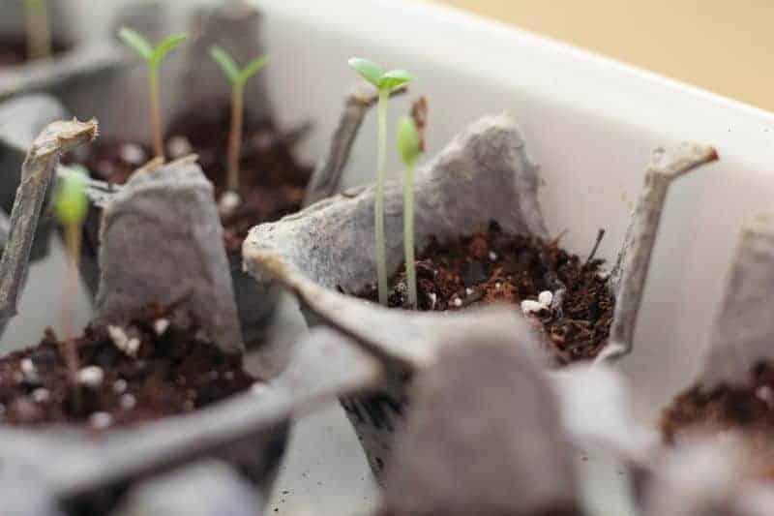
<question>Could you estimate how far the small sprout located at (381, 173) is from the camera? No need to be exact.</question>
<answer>approximately 21 centimeters</answer>
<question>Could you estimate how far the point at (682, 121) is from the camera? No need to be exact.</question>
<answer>approximately 22 centimeters</answer>
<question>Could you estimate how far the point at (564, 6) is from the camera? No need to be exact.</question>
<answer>approximately 29 centimeters</answer>
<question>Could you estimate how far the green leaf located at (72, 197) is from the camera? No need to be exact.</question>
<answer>approximately 18 centimeters</answer>
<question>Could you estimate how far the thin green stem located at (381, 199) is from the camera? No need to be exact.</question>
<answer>approximately 22 centimeters</answer>
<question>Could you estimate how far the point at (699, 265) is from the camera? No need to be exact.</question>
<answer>approximately 22 centimeters</answer>
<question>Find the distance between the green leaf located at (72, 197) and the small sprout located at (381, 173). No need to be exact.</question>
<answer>approximately 5 centimeters</answer>
